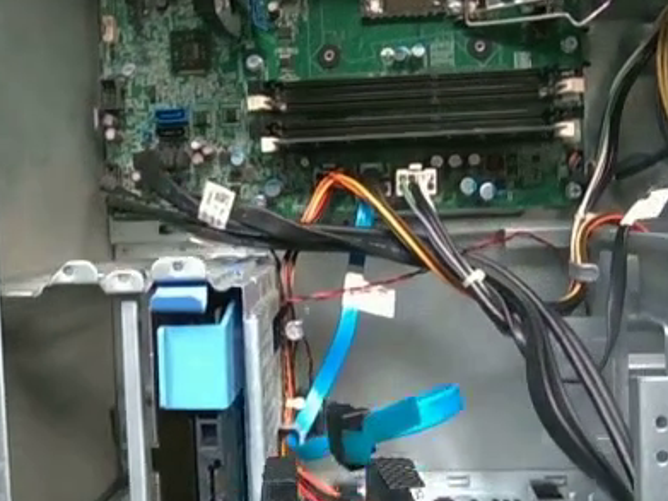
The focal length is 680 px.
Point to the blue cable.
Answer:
[398,416]

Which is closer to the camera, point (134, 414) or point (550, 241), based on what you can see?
point (134, 414)

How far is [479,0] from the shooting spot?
1.088 ft

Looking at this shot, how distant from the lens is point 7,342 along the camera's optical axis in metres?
0.256

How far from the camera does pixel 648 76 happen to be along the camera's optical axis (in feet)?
1.108

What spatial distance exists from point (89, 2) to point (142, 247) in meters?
0.130

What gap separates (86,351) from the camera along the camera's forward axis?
0.330 metres

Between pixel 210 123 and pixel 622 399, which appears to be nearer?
pixel 622 399

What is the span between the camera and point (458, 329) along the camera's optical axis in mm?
367

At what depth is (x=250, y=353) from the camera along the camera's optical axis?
22.3cm

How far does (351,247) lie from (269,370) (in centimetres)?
7.2

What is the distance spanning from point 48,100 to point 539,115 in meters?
0.229

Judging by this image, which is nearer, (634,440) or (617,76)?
(634,440)

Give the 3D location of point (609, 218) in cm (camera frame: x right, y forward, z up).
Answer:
(12.5, 31.7, 1.5)

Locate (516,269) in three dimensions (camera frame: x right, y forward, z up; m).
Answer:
(0.093, 0.354, -0.009)

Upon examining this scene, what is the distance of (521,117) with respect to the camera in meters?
0.332

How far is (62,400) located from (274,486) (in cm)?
19.5

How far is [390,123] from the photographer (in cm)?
33.5
